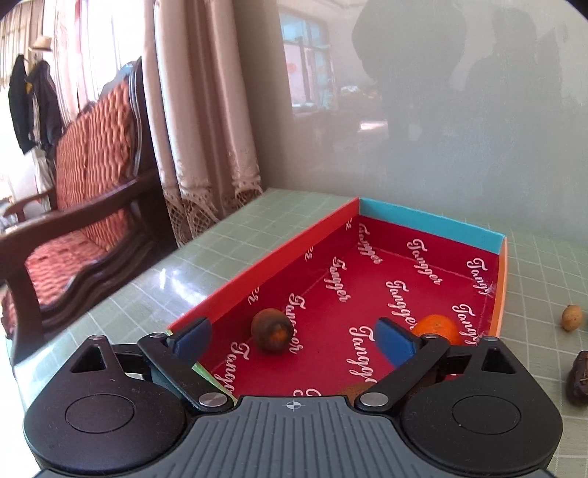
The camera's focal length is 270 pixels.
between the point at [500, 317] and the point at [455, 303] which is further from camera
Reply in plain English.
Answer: The point at [455, 303].
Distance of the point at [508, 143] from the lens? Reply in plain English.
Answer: Roughly 30.1 centimeters from the viewpoint.
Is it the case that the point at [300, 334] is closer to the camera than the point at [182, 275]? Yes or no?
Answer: Yes.
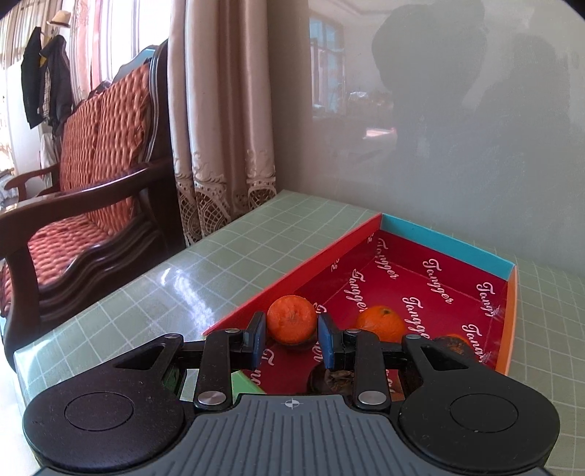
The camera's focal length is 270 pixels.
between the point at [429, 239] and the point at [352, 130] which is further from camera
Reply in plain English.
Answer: The point at [352, 130].
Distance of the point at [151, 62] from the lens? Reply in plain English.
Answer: Roughly 49.3 centimeters from the viewpoint.
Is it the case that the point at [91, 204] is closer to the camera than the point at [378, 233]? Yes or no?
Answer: No.
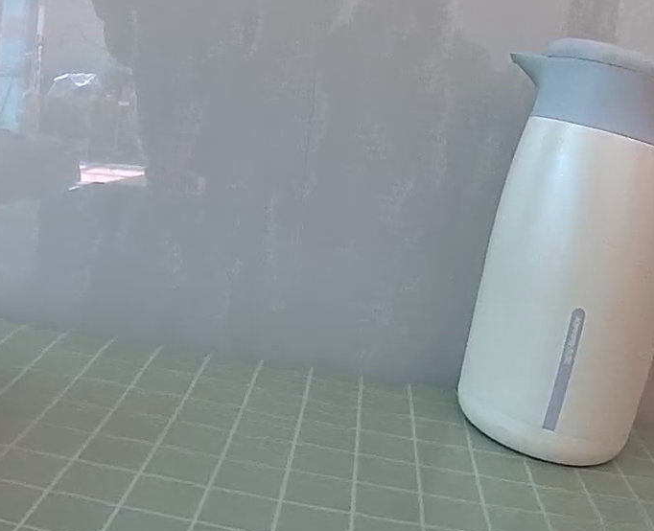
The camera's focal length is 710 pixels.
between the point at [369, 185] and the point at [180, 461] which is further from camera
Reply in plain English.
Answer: The point at [369, 185].
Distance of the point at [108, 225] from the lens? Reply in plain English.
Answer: Roughly 58.2 centimeters from the viewpoint.
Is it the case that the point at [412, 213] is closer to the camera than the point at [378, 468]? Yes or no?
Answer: No.
